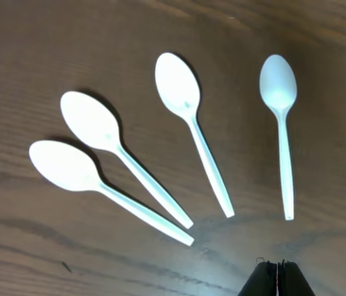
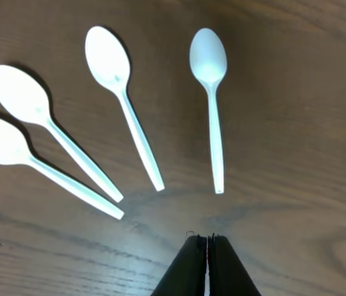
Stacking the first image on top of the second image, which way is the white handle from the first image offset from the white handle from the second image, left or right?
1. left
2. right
2. right

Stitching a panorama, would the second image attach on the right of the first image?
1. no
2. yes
2. yes

